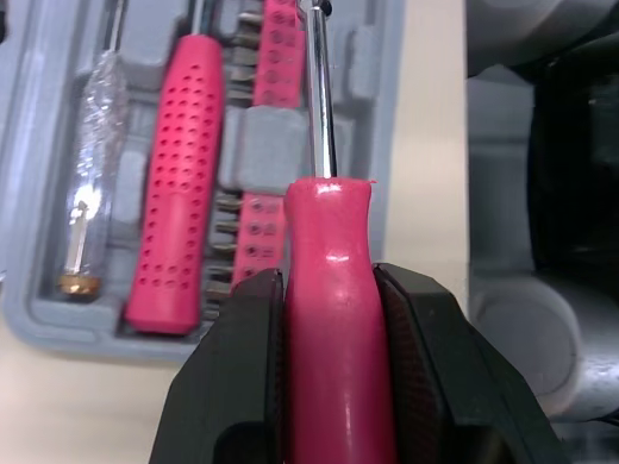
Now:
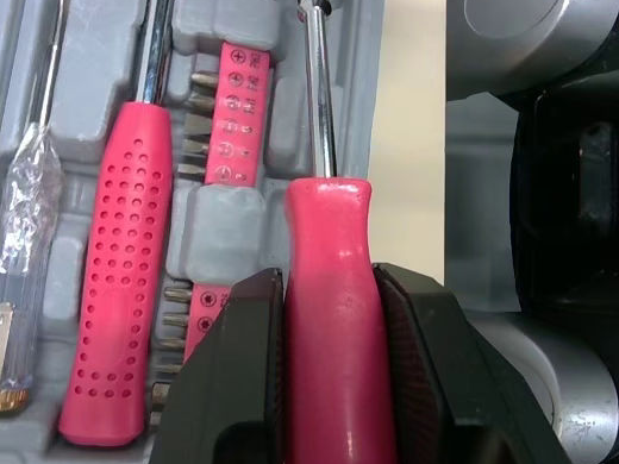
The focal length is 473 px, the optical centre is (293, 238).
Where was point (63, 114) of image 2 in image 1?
[131, 43]
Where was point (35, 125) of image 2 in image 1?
[107, 52]
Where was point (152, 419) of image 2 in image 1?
[206, 312]
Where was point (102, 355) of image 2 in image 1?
[164, 251]
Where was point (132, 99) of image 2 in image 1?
[189, 32]
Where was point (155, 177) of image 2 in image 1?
[210, 99]
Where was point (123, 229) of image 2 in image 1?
[182, 141]
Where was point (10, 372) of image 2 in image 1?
[85, 262]
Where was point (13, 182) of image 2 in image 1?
[88, 100]
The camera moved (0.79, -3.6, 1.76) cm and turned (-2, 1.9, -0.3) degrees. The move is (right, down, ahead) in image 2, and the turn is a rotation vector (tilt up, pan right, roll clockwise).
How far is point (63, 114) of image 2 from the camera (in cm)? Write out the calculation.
In image 1: (131, 43)
Lens distortion: small
Corrected for the turn = (131, 43) rotated by (2, -1.9, 0.3) degrees = (112, 20)
Parallax in y = 20 - 114 = -94 px
Pixels from centre = 20 - 238 = -218 px
Depth = (focal length * move down - pixels from centre * move ahead) / parallax = (473 * (-3.6) - (-218) * 1.76) / (-94) = (-1702.8 - (-383.68)) / (-94) = -1319.12 / (-94) = 14.0 cm
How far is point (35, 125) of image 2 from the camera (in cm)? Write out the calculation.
In image 1: (107, 52)
Lens distortion: small
Corrected for the turn = (107, 52) rotated by (2, -1.9, 0.3) degrees = (87, 29)
Parallax in y = 29 - 125 = -96 px
Pixels from centre = 29 - 238 = -209 px
Depth = (focal length * move down - pixels from centre * move ahead) / parallax = (473 * (-3.6) - (-209) * 1.76) / (-96) = (-1702.8 - (-367.84)) / (-96) = -1334.96 / (-96) = 13.9 cm
